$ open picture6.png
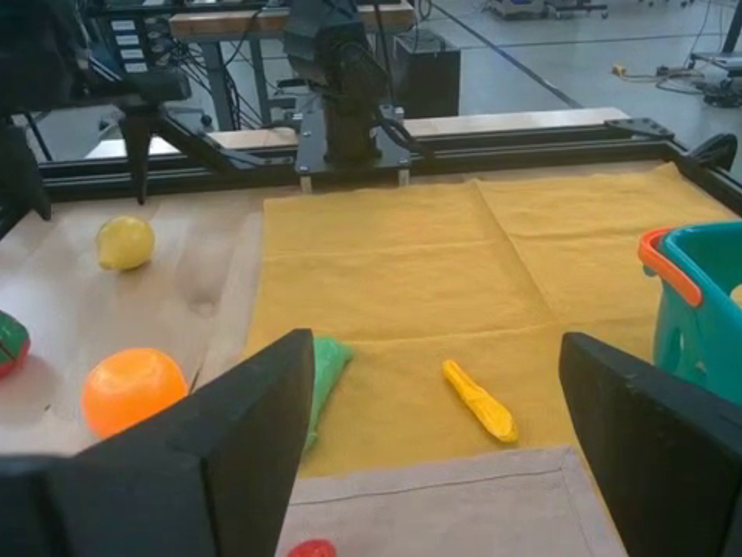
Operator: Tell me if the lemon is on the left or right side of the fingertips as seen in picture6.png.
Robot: left
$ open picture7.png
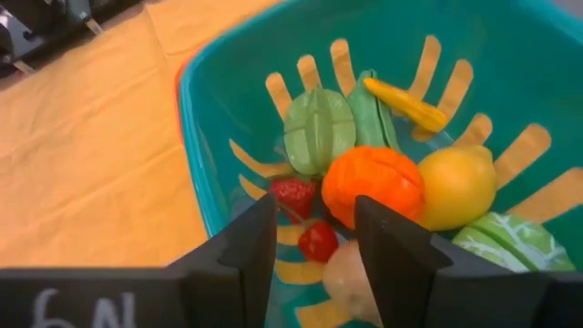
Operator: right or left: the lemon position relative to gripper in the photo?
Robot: right
